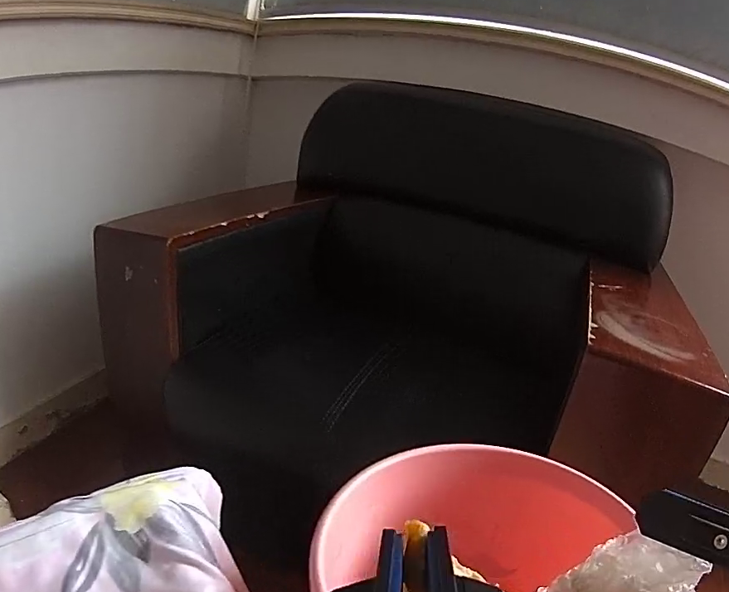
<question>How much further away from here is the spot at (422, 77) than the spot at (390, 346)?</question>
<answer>32.9 cm</answer>
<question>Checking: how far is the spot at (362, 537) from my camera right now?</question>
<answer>30.5 cm</answer>
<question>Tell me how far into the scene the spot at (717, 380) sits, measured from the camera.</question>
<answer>44.7 cm</answer>
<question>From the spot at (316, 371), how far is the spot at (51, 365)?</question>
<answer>76.0 cm</answer>
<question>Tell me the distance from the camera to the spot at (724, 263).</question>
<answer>97.3 cm</answer>
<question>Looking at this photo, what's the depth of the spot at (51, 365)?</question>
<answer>106.4 cm</answer>
